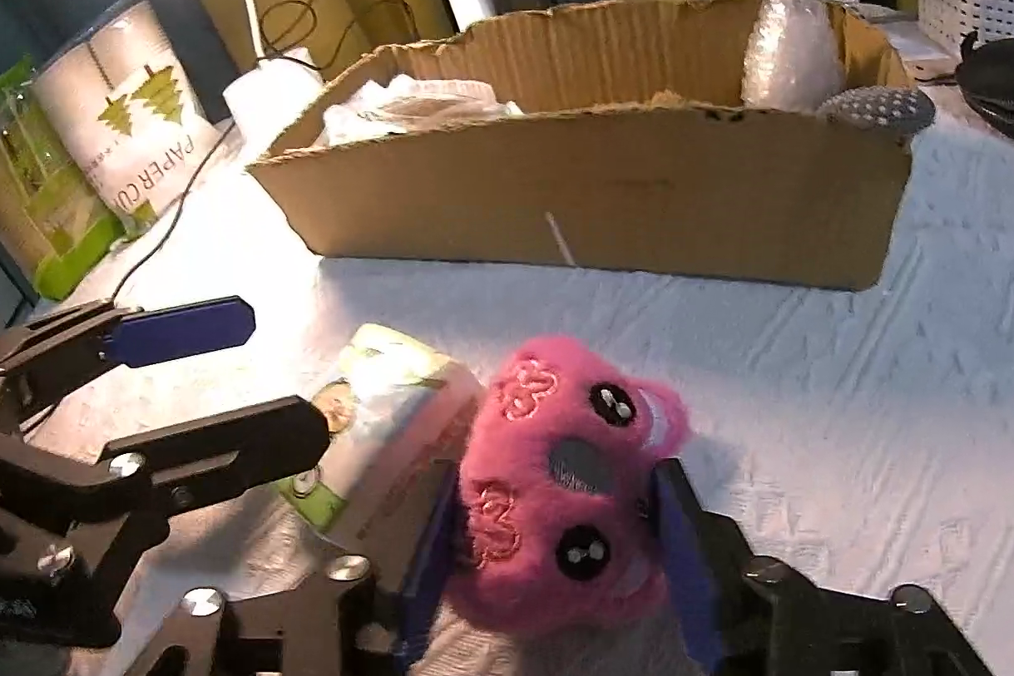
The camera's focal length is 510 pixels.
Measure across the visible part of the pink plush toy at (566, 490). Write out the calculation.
Actual size ≈ 4.3 cm
Edge pixels: (458, 474), (647, 502)
Size in the image = √((647 − 458)² + (502 − 474)²) = 191 px
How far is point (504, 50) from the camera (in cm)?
24.5
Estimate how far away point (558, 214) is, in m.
0.168
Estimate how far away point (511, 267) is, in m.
0.203
